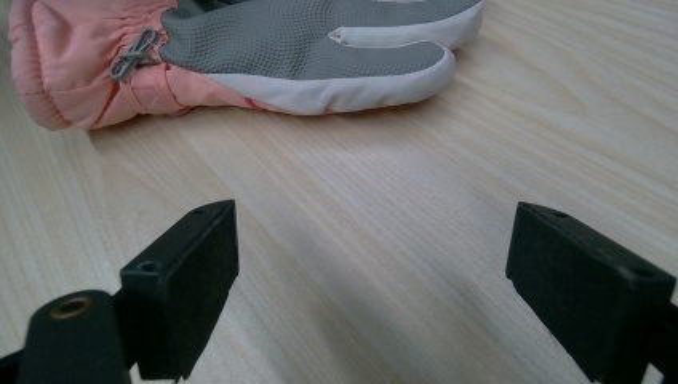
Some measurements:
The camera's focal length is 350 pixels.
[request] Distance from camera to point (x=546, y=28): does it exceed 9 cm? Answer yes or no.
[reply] Yes.
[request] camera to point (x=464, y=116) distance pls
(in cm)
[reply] Looks like 15.7 cm.
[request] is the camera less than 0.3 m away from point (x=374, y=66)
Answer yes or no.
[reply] Yes.
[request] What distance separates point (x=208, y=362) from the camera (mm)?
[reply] Looks like 123 mm.
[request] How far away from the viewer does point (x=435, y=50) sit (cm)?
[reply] That's 15.1 cm.
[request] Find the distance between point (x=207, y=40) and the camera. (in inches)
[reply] 6.2 in.
